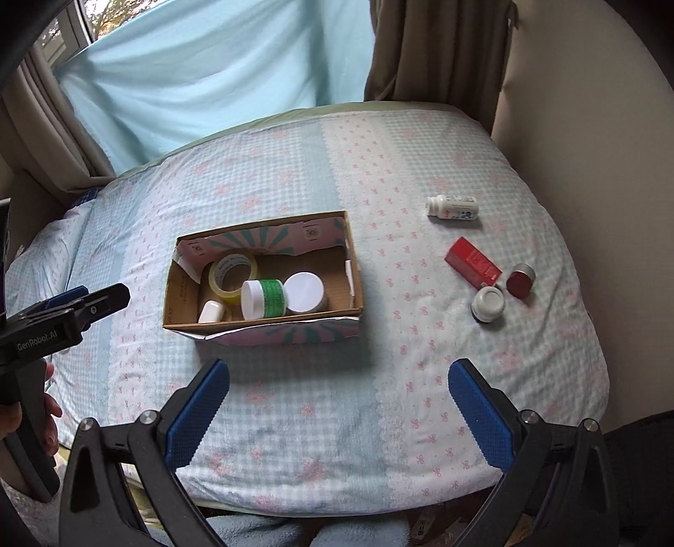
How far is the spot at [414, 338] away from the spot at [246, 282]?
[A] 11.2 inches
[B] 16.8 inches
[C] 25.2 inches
[A] 11.2 inches

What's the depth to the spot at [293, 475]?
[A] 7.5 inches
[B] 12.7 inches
[B] 12.7 inches

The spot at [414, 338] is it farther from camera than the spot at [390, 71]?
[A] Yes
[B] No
[B] No

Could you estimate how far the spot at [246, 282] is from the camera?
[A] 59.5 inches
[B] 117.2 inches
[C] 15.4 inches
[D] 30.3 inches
[C] 15.4 inches

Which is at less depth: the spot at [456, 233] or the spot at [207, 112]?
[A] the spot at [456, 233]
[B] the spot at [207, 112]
[A] the spot at [456, 233]

